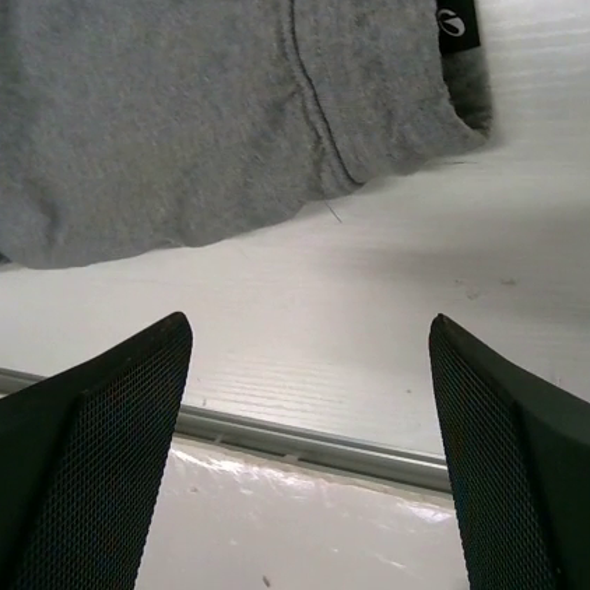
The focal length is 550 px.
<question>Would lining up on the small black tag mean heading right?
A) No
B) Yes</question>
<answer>B)</answer>
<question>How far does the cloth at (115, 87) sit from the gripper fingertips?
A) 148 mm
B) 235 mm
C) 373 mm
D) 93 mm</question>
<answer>A)</answer>
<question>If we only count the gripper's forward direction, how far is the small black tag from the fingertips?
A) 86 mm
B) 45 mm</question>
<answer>A)</answer>
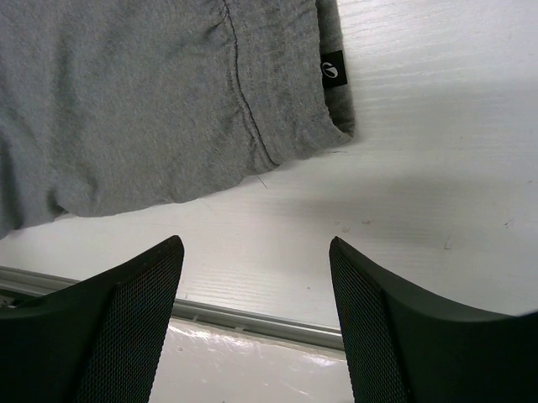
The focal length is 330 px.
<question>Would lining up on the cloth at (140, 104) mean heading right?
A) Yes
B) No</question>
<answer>B)</answer>
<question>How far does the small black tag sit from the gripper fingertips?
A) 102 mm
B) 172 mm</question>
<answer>A)</answer>
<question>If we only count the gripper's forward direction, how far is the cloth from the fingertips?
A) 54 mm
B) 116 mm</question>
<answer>B)</answer>
